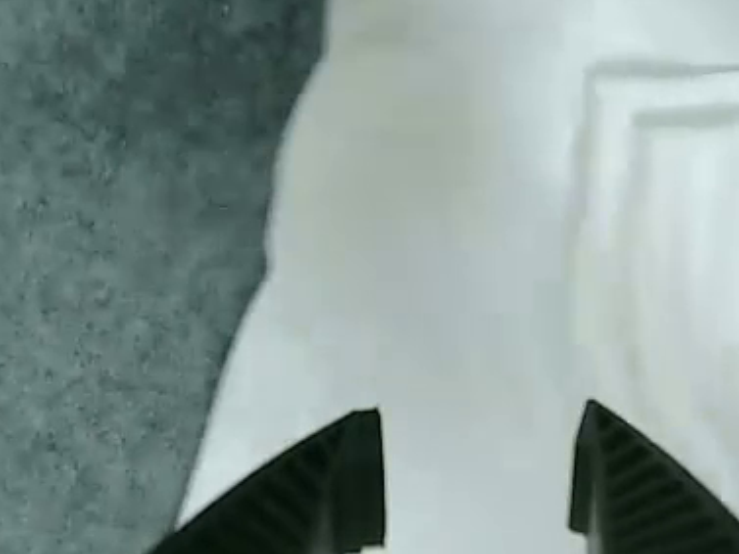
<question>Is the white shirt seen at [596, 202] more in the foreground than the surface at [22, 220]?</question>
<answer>Yes.</answer>
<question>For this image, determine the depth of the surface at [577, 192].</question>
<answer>20.3 centimeters.</answer>
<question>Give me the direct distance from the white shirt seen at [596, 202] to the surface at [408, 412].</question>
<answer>6.9 centimeters.</answer>
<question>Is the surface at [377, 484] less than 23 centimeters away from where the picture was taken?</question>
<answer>Yes.</answer>
